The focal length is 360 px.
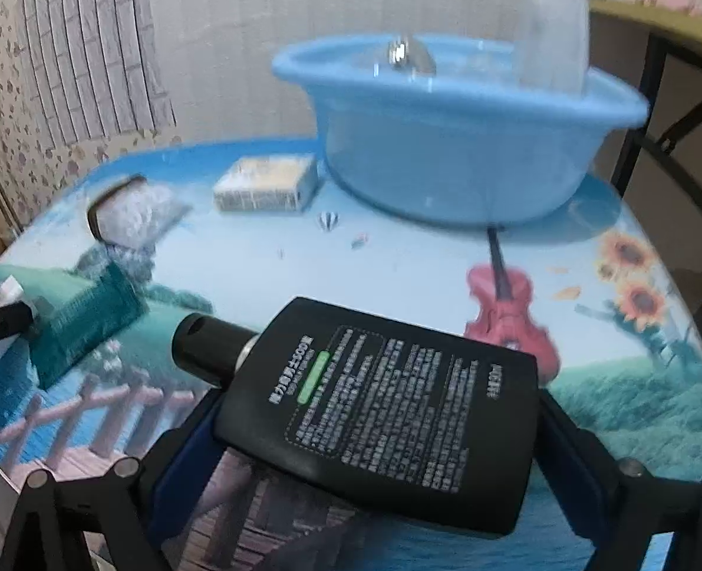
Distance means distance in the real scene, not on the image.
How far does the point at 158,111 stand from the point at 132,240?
78.4cm

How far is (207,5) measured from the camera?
565 millimetres

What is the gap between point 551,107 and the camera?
0.368 ft

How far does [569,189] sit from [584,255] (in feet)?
0.137

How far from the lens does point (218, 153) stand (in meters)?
0.333

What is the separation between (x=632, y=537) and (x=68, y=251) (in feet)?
1.164

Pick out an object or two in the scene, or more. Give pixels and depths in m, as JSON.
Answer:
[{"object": "blue basin", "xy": [458, 138], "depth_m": 0.148}, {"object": "black pouch", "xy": [382, 409], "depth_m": 0.093}, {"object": "small box", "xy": [264, 184], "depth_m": 0.222}]

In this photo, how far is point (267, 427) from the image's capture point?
9.2cm

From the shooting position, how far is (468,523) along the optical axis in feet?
0.229

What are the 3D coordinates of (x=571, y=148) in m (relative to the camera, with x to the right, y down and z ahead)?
(0.110, -0.070, 0.149)

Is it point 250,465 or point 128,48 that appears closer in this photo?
point 250,465

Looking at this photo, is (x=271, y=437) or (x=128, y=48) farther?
(x=128, y=48)

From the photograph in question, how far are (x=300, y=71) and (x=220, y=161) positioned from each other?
0.193 m

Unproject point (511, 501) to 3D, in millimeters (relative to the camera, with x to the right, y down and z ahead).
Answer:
(39, 54, 71)

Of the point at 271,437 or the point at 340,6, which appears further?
the point at 340,6

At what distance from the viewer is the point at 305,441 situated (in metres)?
0.088

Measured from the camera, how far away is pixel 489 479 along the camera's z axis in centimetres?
7.6

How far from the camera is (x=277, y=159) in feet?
0.800
